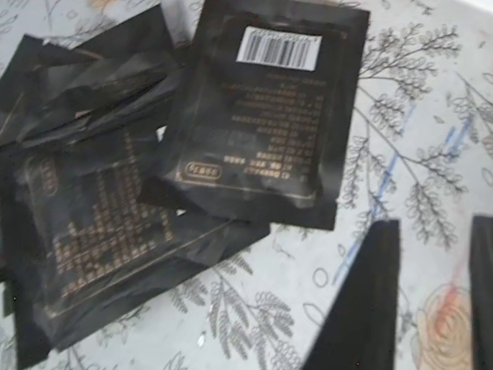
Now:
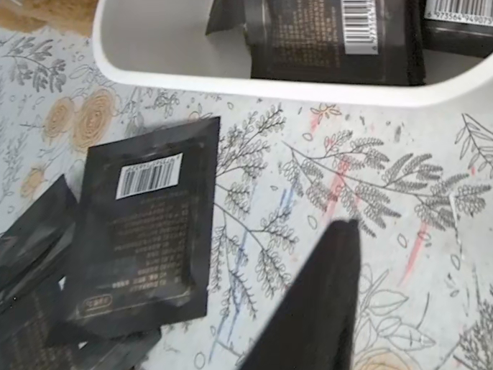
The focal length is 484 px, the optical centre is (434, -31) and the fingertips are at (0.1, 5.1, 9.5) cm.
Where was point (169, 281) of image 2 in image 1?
[293, 177]
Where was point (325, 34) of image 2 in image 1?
out of view
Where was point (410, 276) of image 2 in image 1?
out of view
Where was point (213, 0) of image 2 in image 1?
out of view
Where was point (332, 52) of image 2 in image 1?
out of view
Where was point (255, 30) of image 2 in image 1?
out of view
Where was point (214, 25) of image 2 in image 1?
out of view
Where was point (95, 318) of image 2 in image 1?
[197, 187]
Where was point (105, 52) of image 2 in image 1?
out of view
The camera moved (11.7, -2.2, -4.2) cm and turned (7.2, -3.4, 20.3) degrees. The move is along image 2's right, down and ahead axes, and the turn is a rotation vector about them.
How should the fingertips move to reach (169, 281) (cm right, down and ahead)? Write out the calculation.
Same point in image 1: (293, 177)
Lens distortion: small
With the camera's turn undone = (293, 177) rotated by (-7.2, 3.4, -20.3) degrees = (411, 284)
Disparity in x = 411 - 169 = 242 px
Pixels from centre = 411 - 434 = -23 px
Depth = (focal length * move right - pixels from centre * move ahead) / disparity = (484 * 11.7 - (-23) * (-4.2)) / 242 = (5662.8 - 96.6) / 242 = 5566.2 / 242 = 23.0 cm
Right of the camera ~ -12.6 cm
Down from the camera ~ 13.9 cm
Offset = (right, down, depth) - fingertips = (-12.6, 13.9, 23.0) - (0.1, 5.1, 9.5) = (-12.7, 8.8, 13.5) cm
Between the fingers? no
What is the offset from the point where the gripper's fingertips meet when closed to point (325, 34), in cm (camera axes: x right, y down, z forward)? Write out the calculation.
Same point in image 1: out of view, so can't triangulate
Depth ~ 22.2 cm
Right of the camera ~ -5.0 cm
Down from the camera ~ 2.8 cm
Offset = (right, down, depth) - fingertips = (-5.0, 2.8, 22.2) - (0.1, 5.1, 9.5) = (-5.1, -2.3, 12.7) cm
Between the fingers? no
